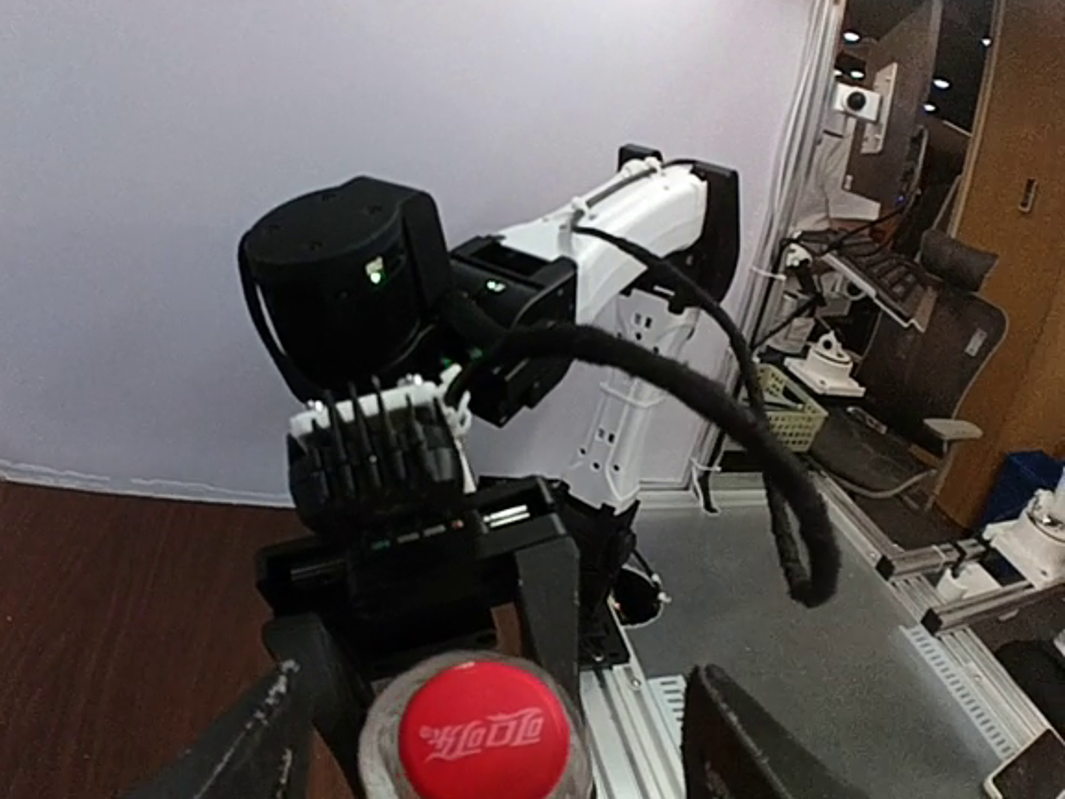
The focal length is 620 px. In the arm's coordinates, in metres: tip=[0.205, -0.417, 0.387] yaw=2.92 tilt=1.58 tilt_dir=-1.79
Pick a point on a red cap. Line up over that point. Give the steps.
Red cap: pixel (484, 727)
Spot straight below the gripper: (495, 710)
Gap right in the image ≈ -0.002 m
Gap up in the image ≈ -0.001 m
Image right, in the arm's axes = (cos(yaw), sin(yaw)) = (cos(2.92), sin(2.92)) = (-0.976, 0.220)
Image up, in the arm's axes = (-sin(yaw), cos(yaw)) = (-0.220, -0.976)
Move = gap right × image right + gap up × image up = -0.002 × (-0.976, 0.220) + (-0.001) × (-0.220, -0.976) = (0.002, 0.001) m
New position = tip + move = (0.205, -0.417) + (0.002, 0.001) = (0.207, -0.416) m
Distance to move = √(0.002² + 0.001²) = 0.002 m
Lined up already (within 0.02 m)? 0.002 < 0.02, so yes
